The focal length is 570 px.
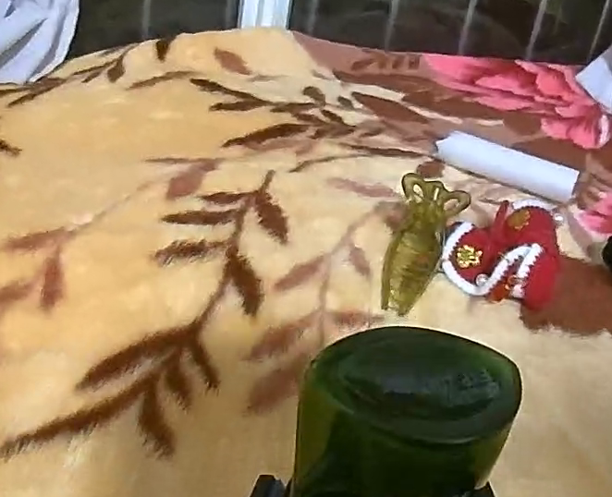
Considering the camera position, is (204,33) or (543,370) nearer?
(543,370)

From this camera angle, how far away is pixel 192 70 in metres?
0.542

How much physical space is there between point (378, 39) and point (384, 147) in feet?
1.238

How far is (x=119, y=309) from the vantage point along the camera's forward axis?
0.265 m

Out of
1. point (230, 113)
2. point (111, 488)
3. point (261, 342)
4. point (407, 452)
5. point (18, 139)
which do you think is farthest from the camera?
point (230, 113)

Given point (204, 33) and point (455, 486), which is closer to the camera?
point (455, 486)

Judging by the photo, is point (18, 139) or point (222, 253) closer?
point (222, 253)

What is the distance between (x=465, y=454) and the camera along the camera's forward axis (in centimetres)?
8.6

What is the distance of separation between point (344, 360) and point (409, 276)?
0.716 ft

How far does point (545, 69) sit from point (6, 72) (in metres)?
0.630

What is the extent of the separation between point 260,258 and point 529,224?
6.17 inches

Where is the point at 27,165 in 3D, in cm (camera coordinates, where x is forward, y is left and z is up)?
(37.8, 20.3, 6.7)

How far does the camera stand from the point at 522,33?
77.6 centimetres

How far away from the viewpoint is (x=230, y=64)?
559 mm

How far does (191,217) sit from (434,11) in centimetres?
58.3

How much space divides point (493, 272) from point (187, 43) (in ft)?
1.378

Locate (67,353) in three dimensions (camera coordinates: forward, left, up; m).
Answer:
(0.239, 0.109, -0.043)

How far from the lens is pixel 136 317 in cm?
26.2

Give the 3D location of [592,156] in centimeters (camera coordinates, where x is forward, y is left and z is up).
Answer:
(53.2, -29.0, 10.6)

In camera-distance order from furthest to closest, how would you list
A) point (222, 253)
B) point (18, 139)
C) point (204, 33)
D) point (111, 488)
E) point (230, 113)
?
point (204, 33)
point (230, 113)
point (18, 139)
point (222, 253)
point (111, 488)

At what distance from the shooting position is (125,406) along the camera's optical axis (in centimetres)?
21.7

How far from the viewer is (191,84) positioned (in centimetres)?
51.5

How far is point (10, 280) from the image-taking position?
0.270 meters
